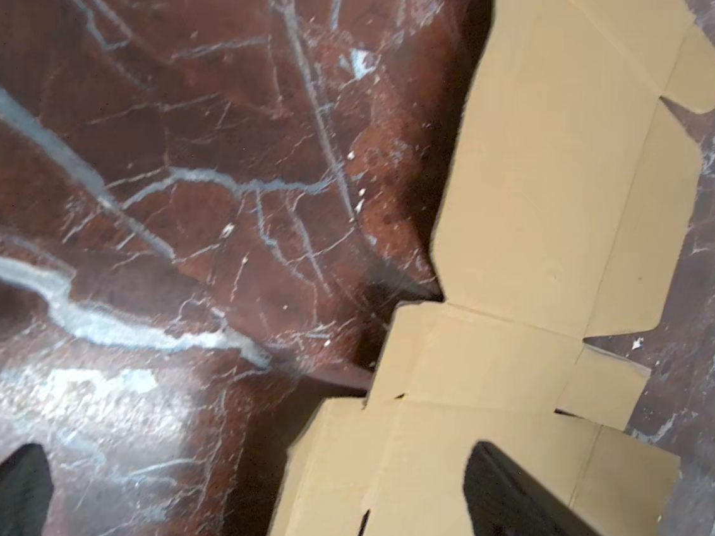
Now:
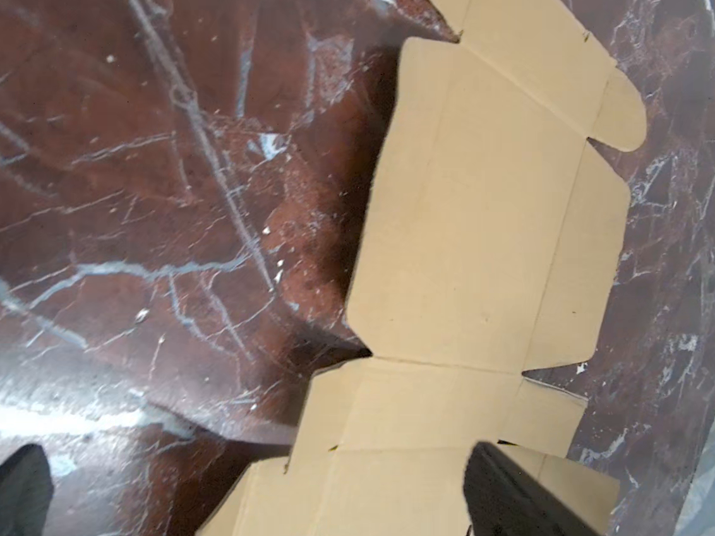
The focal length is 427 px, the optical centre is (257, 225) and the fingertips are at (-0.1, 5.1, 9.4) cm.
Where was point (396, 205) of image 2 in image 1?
[481, 142]
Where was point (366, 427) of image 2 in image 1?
[433, 378]
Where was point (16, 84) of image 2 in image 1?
out of view
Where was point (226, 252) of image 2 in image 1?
[311, 173]
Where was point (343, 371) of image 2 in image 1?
[419, 314]
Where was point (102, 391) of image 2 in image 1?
[186, 307]
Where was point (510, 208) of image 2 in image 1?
[584, 160]
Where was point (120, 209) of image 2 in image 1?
[214, 113]
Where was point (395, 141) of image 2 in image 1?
[485, 73]
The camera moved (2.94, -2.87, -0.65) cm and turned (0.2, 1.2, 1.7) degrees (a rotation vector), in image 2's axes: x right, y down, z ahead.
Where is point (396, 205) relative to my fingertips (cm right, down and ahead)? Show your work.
In image 1: (481, 142)
Lens distortion: small
Corrected for the turn = (481, 142) rotated by (-0.2, -1.2, -1.7) degrees = (467, 138)
Shift in x = 467 − 396 = 71 px
Pixels from centre = 467 − 257 = 210 px
Depth = (focal length × move right − pixels from centre × move ahead) / shift = (427 × 2.94 − 210 × (-0.65)) / 71 = (1255.38 − (-136.5)) / 71 = 1391.88 / 71 = 19.6 cm
Right of the camera = (x − centre x) × depth / focal length = (396 − 257) × 19.6 / 427 = 6.4 cm
Down from the camera = (y − centre y) × depth / focal length = (205 − 225) × 19.6 / 427 = -0.9 cm
From the fingertips = (right, down, depth) − fingertips = (6.4, -0.9, 19.6) − (-0.1, 5.1, 9.4) = (6.5, -6.0, 10.2) cm
Is that point where the fingertips would close? no
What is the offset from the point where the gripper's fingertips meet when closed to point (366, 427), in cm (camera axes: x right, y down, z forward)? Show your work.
In image 1: (433, 378)
Lens distortion: small
Corrected for the turn = (433, 378) rotated by (-0.2, -1.2, -1.7) degrees = (427, 373)
Shift in x = 427 − 366 = 61 px
Pixels from centre = 427 − 257 = 170 px
Depth = (focal length × move right − pixels from centre × move ahead) / shift = (427 × 2.94 − 170 × (-0.65)) / 61 = (1255.38 − (-110.5)) / 61 = 1365.88 / 61 = 22.4 cm
Right of the camera ≈ 5.8 cm
Down from the camera ≈ 10.0 cm
From the fingertips = (right, down, depth) − fingertips = (5.8, 10.0, 22.4) − (-0.1, 5.1, 9.4) = (5.9, 4.9, 13.0) cm
Is that point where the fingertips would close? no
